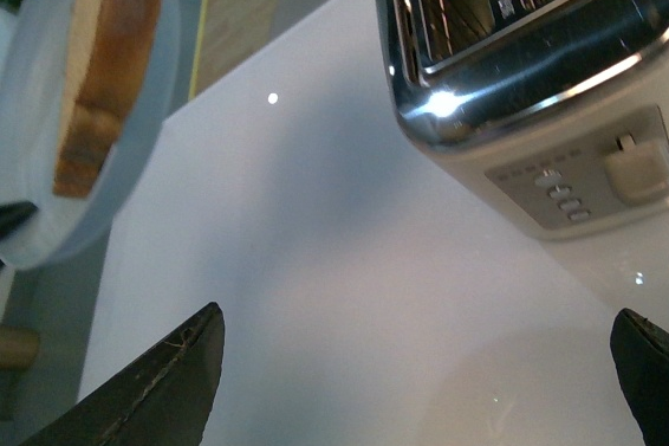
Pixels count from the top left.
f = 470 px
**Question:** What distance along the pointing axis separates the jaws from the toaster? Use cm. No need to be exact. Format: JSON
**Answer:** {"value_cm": 14}

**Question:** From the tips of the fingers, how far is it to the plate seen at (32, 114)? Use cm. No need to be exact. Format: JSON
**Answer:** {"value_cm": 32}

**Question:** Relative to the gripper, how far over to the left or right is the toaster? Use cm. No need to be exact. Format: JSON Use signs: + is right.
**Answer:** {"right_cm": 7}

